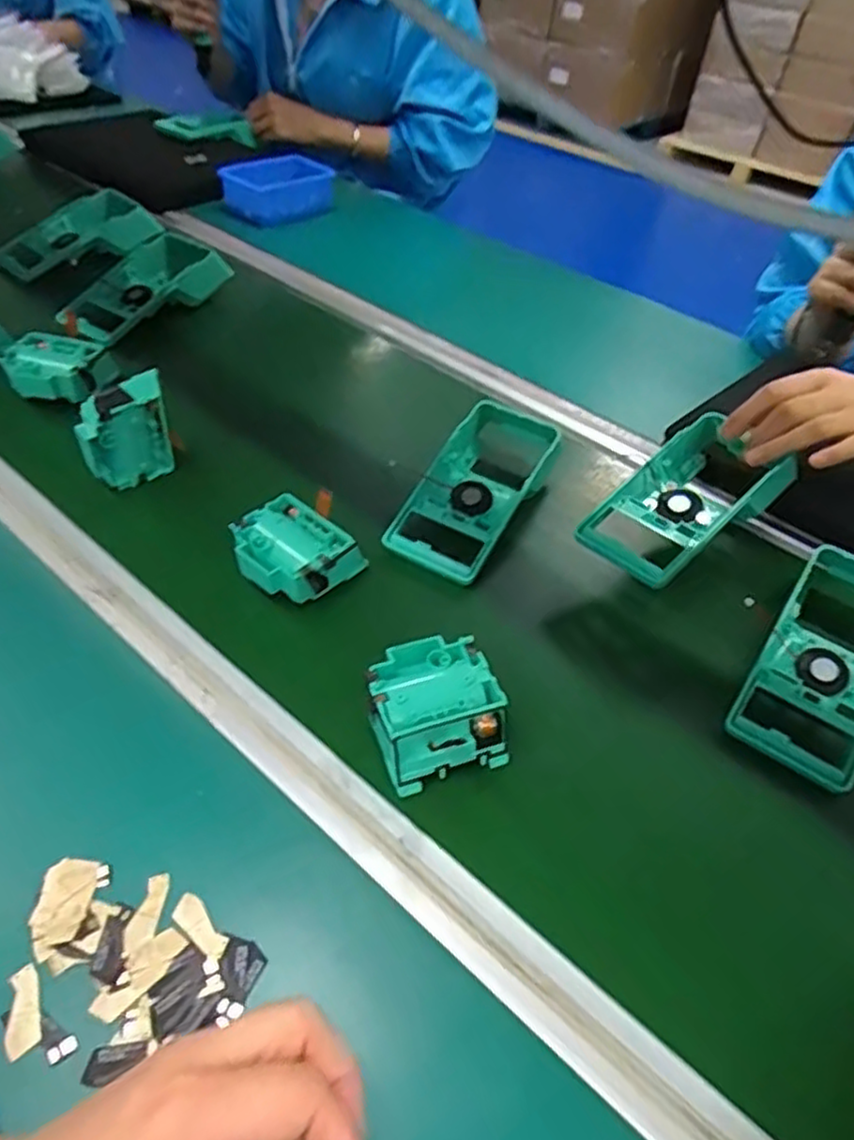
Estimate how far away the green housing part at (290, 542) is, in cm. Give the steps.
Edge pixels: (247, 580), (338, 526)
Physical size ≈ 7.8 cm
Size in the image = √((338 − 247)² + (580 − 526)²) = 106 px
Focal length ≈ 720 px
Depth = focal length × physical size ÷ size in the image = 720 × 7.8 ÷ 106 = 53.0 cm
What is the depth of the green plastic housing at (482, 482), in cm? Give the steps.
Edge pixels: (526, 415), (422, 568)
Physical size ≈ 15.5 cm
Size in the image = √((526 − 422)² + (568 − 415)²) = 185 px
Depth = focal length × physical size ÷ size in the image = 720 × 15.5 ÷ 185 = 60.3 cm
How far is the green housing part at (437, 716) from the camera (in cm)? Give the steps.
Edge pixels: (400, 644), (443, 779)
Physical size ≈ 8.8 cm
Size in the image = √((443 − 400)² + (779 − 644)²) = 142 px
Depth = focal length × physical size ÷ size in the image = 720 × 8.8 ÷ 142 = 44.6 cm
